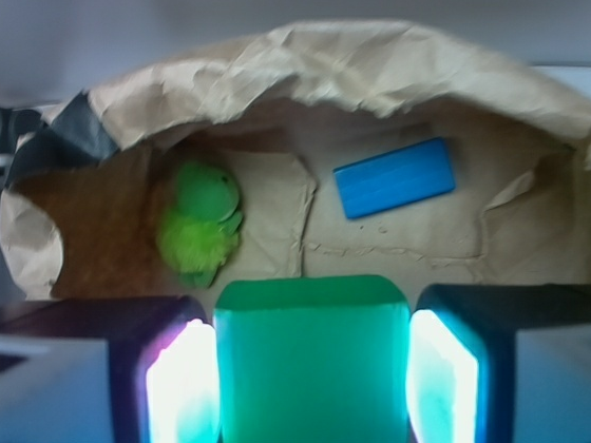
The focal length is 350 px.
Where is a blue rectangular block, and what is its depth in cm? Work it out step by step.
Pixel: (395, 177)
Endpoints: (340, 195), (450, 162)
Span in the image = √((450 - 340)² + (195 - 162)²) = 115 px
Physical span ≈ 6.2 cm
Depth = focal length × physical span / span in the image = 350 × 6.2 / 115 = 18.9 cm
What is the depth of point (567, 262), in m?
0.182
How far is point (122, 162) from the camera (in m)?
0.198
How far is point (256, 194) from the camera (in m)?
0.226
